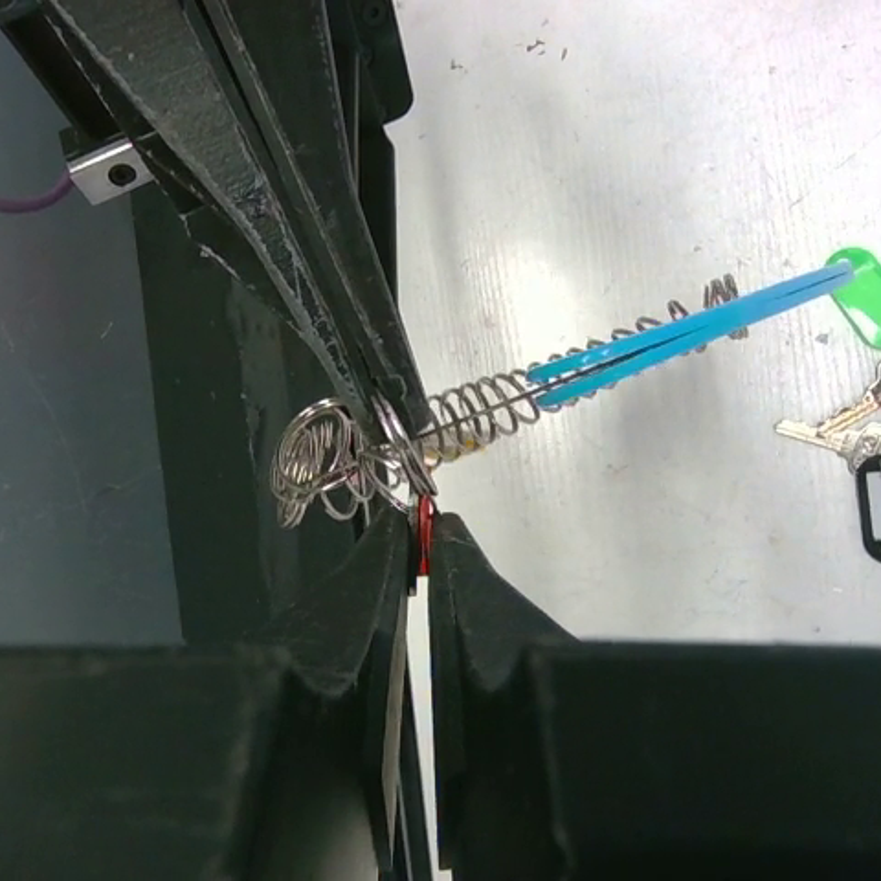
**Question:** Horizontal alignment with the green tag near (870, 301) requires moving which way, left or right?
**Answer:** Right.

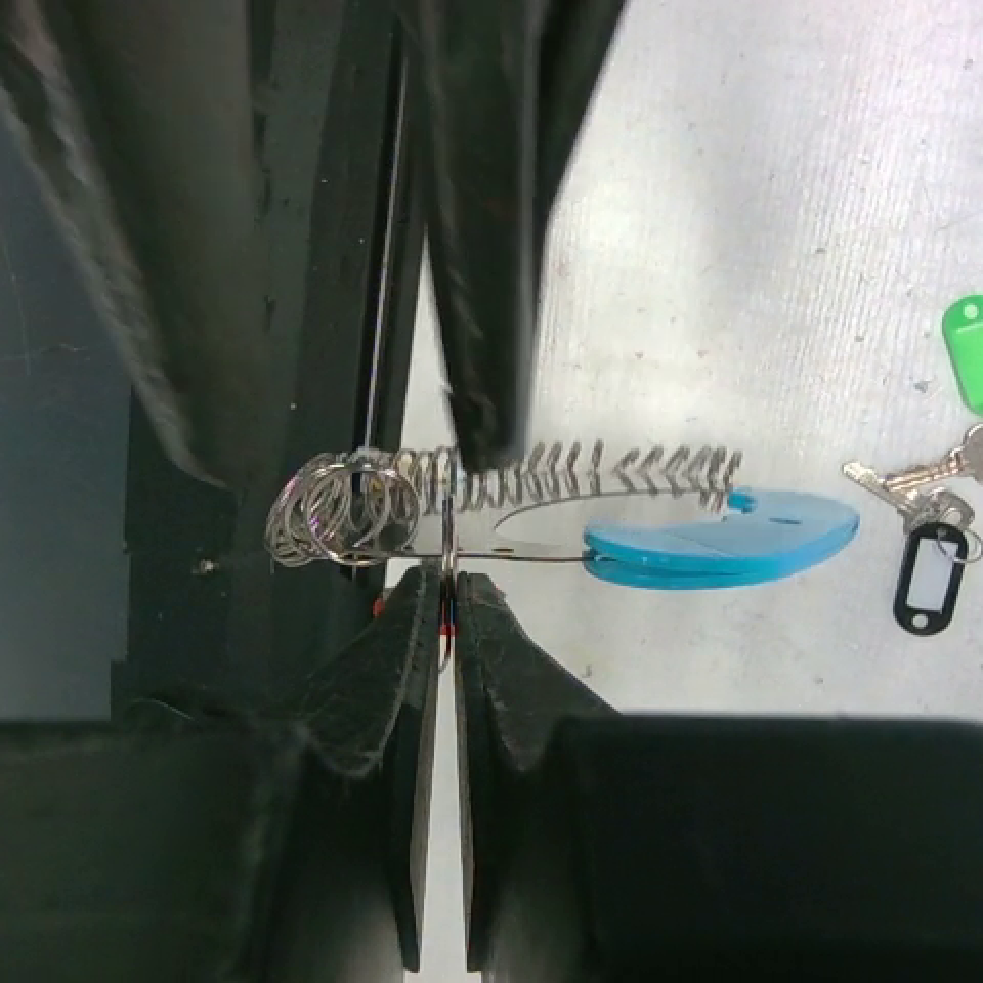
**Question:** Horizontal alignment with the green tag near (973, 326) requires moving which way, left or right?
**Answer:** Right.

